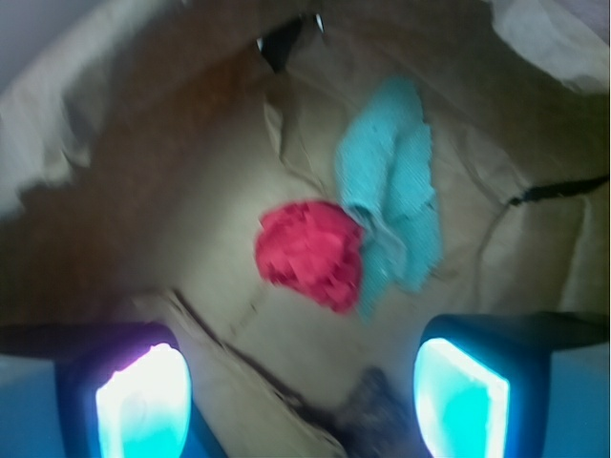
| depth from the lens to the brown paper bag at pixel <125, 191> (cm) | 16.4 |
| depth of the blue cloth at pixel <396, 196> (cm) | 16.5 |
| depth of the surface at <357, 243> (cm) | 14.6 |
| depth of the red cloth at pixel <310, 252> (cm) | 13.5 |
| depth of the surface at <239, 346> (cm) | 18.1 |
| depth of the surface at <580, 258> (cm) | 11.9 |
